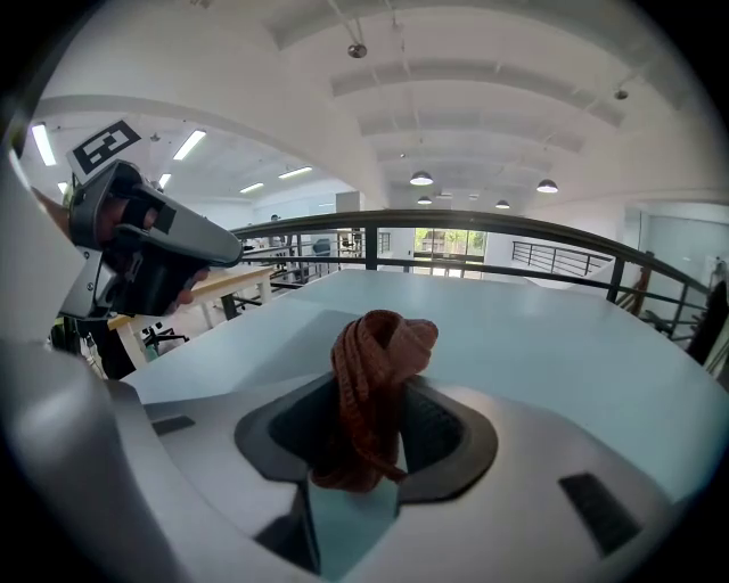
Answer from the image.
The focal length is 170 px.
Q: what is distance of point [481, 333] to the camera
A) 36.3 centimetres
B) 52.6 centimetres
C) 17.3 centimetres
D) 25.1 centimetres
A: D) 25.1 centimetres
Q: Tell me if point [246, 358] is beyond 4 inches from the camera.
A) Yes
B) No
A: A) Yes
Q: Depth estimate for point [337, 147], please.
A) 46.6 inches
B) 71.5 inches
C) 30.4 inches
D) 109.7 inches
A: D) 109.7 inches
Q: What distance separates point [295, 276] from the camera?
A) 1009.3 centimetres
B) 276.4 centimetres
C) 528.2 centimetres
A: B) 276.4 centimetres
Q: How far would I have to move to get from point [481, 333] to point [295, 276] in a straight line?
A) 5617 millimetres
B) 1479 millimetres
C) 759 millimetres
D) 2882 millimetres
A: D) 2882 millimetres
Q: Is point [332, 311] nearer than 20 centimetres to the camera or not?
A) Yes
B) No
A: B) No
